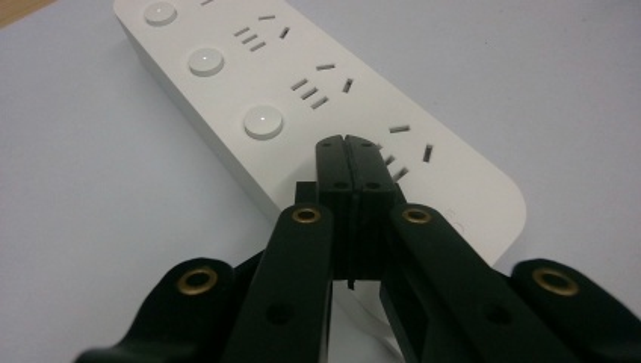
Could you tell me the width of the round button at column 263, row 117 (centimeters)?
1.4 cm
